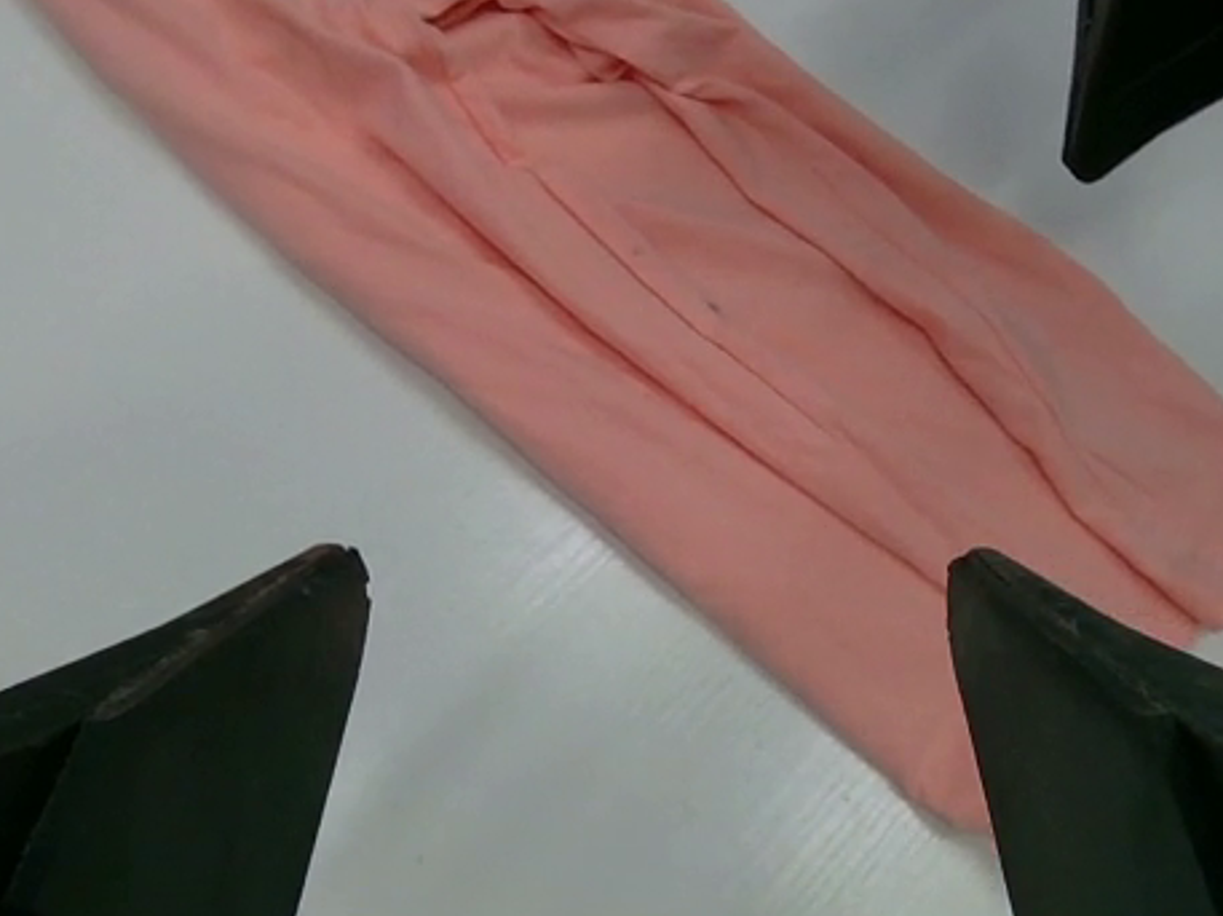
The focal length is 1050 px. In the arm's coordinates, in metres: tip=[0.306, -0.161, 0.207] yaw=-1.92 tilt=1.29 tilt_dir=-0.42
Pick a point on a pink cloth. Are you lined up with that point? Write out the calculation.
Pink cloth: pixel (817, 376)
Where the gripper would land if it went straight down: (535, 740)
Gap right in the image: about 0.098 m
Gap up in the image: about 0.136 m
Image right, in the arm's axes = (cos(yaw), sin(yaw)) = (cos(-1.92), sin(-1.92)) = (-0.342, -0.940)
Image up, in the arm's axes = (-sin(yaw), cos(yaw)) = (0.940, -0.342)
Move = gap right * image right + gap up * image up = 0.098 * (-0.342, -0.940) + 0.136 * (0.940, -0.342) = (0.094, -0.139) m
Target = tip + move = (0.306, -0.161) + (0.094, -0.139) = (0.400, -0.300) m
Distance to move = sqrt(0.094^2 + (-0.139)^2) = 0.168 m
Lined up (within 0.02 m)? 0.168 >= 0.02, so no
